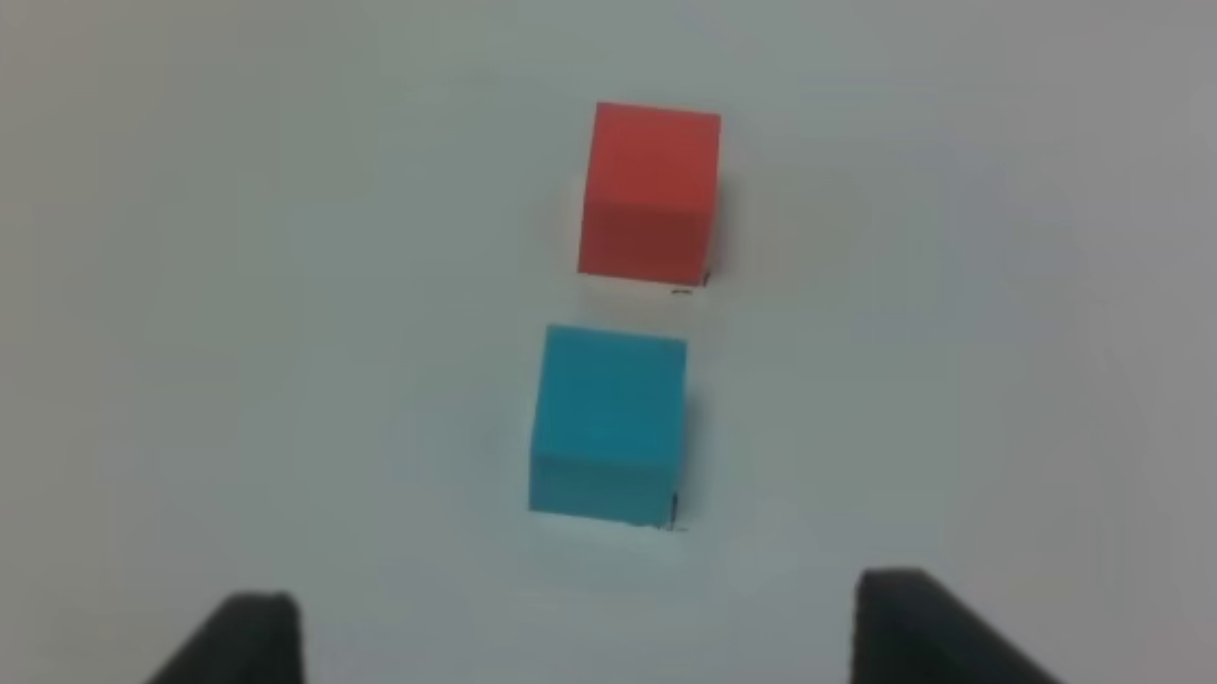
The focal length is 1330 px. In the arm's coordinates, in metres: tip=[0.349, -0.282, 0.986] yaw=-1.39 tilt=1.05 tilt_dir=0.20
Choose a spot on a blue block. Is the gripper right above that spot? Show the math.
Blue block: pixel (608, 433)
Spot straight below the gripper: below the picture
Error right in the picture ≈ 0.022 m
Error up in the picture ≈ 0.146 m
Picture right, in the arm's axes = (cos(yaw), sin(yaw)) = (cos(-1.39), sin(-1.39)) = (0.180, -0.984)
Picture up, in the arm's axes = (-sin(yaw), cos(yaw)) = (0.984, 0.180)
Move = error right × picture right + error up × picture up = 0.022 × (0.180, -0.984) + 0.146 × (0.984, 0.180) = (0.148, 0.005) m
Target = tip + move = (0.349, -0.282) + (0.148, 0.005) = (0.497, -0.277) m
Length of the move = √(0.148² + 0.005²) = 0.148 m
Lined up (within 0.02 m)? 0.148 ≥ 0.02, so no
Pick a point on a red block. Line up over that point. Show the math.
Red block: pixel (652, 178)
Spot straight below the gripper: below the picture
Error right in the picture ≈ 0.040 m
Error up in the picture ≈ 0.234 m
Picture right, in the arm's axes = (cos(yaw), sin(yaw)) = (cos(-1.39), sin(-1.39)) = (0.180, -0.984)
Picture up, in the arm's axes = (-sin(yaw), cos(yaw)) = (0.984, 0.180)
Move = error right × picture right + error up × picture up = 0.040 × (0.180, -0.984) + 0.234 × (0.984, 0.180) = (0.237, 0.003) m
Target = tip + move = (0.349, -0.282) + (0.237, 0.003) = (0.586, -0.279) m
Length of the move = √(0.237² + 0.003²) = 0.237 m
Lined up before the move (within 0.02 m)? 0.237 ≥ 0.02, so no
